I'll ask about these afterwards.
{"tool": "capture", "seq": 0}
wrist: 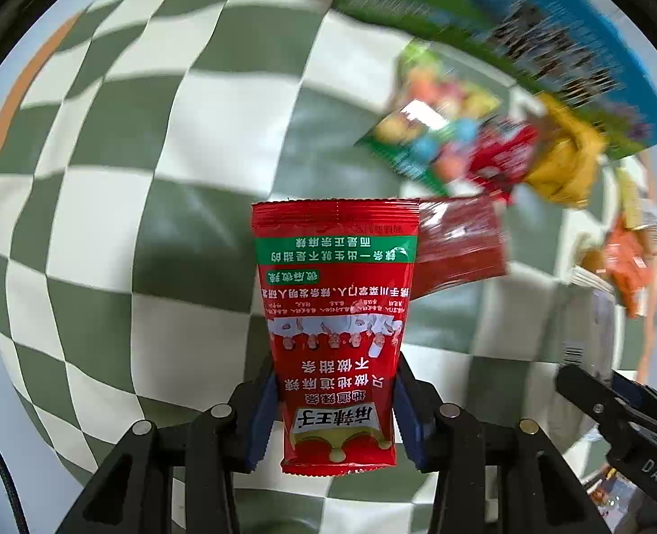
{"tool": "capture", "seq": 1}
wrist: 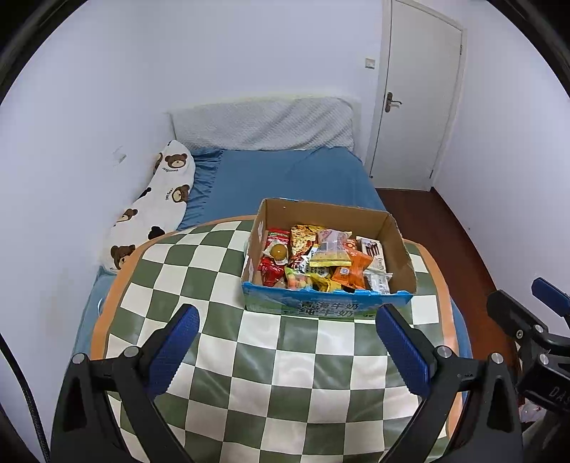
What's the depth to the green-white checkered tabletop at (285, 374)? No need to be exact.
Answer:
Maybe 370 mm.
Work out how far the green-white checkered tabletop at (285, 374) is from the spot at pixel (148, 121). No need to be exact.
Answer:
1699 mm
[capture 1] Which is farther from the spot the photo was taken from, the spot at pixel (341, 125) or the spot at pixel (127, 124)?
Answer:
The spot at pixel (341, 125), I'd say.
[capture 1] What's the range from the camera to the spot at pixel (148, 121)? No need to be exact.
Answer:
About 1170 mm from the camera.
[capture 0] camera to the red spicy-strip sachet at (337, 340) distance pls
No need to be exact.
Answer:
The red spicy-strip sachet at (337, 340) sits about 86 mm away.
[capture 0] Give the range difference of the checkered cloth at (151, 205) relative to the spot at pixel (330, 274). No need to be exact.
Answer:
Roughly 68 mm.
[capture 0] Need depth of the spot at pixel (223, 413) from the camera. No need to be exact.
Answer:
I'd say 68 mm.
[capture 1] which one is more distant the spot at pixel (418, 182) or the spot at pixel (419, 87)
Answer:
It's the spot at pixel (418, 182).
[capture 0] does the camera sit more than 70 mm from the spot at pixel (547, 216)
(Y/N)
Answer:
Y.
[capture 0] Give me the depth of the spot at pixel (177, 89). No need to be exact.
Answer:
Maybe 146 mm.
